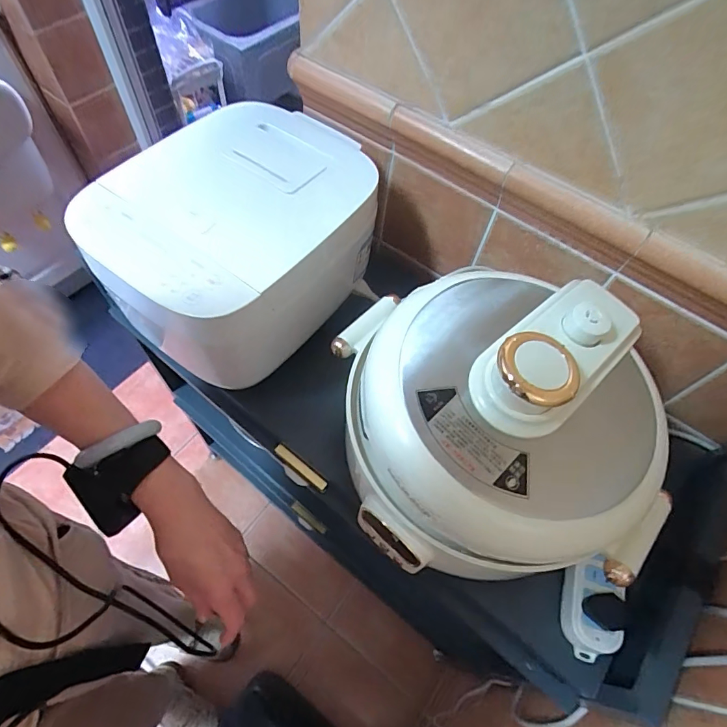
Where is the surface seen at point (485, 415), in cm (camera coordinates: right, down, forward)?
(9.1, 3.9, 33.6)

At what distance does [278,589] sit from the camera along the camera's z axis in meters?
1.078

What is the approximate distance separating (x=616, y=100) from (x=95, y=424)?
0.508 m

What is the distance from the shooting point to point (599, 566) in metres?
0.466

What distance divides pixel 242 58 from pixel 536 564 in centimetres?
178.6

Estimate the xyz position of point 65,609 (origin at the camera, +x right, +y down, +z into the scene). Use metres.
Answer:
(-0.249, 0.206, 0.375)

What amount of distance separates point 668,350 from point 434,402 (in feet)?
1.152

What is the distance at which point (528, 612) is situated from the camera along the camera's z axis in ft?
1.565

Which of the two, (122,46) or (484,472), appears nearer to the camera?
(484,472)

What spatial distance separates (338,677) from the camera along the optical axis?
0.990 m

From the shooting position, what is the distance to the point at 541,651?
461 mm

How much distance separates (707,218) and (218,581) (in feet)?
1.756

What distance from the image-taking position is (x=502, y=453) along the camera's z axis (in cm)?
32.5

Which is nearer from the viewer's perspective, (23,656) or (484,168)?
(23,656)

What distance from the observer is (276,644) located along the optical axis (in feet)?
3.355

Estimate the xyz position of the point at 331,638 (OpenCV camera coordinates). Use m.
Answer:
(-0.074, 0.632, 1.032)

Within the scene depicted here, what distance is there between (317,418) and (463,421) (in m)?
0.240

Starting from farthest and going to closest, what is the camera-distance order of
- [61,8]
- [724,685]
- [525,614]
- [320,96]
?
[61,8] → [320,96] → [525,614] → [724,685]

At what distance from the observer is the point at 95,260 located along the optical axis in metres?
0.429

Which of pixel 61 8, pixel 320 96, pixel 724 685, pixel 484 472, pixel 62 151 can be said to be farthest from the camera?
pixel 62 151

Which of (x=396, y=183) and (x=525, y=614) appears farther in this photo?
(x=396, y=183)

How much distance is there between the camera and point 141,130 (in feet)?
3.891

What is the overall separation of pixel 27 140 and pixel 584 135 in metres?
1.160
